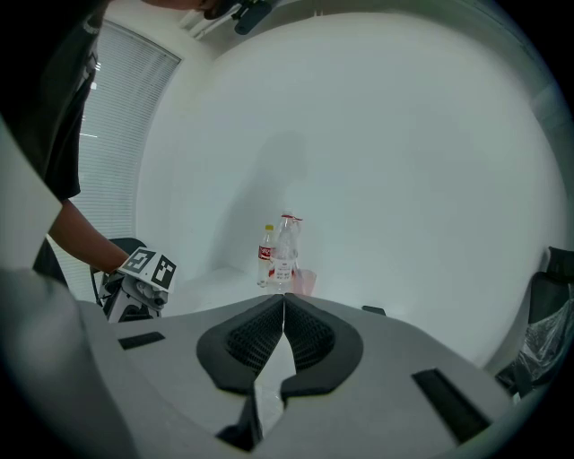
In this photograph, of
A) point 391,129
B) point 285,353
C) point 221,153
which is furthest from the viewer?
point 221,153

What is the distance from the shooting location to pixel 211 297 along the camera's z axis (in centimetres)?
38.9

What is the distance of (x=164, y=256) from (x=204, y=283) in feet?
1.03

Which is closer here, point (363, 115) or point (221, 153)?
point (363, 115)

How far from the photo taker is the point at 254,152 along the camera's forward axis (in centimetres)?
52.2

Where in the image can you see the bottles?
(278, 255)

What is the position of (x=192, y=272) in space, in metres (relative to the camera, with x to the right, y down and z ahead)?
(-0.603, 0.293, 0.752)

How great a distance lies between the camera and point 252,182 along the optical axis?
53.2cm

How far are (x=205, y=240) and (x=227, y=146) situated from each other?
497 mm

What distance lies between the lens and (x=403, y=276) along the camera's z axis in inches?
13.81

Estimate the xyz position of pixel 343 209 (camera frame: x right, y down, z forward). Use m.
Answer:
(0.183, -0.059, 0.414)

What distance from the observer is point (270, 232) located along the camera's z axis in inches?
19.76

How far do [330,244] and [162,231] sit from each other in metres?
1.09

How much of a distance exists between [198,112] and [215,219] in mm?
802

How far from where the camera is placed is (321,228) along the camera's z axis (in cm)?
44.5

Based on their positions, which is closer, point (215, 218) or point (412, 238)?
point (412, 238)

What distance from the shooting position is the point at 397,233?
35.4cm

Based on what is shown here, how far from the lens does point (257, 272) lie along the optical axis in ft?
1.82
